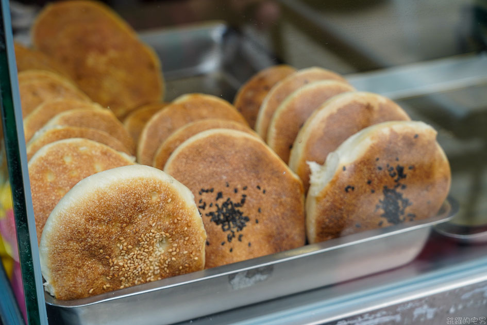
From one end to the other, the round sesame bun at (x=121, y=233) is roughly 105 mm.
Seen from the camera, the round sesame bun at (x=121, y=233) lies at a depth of 471 mm.
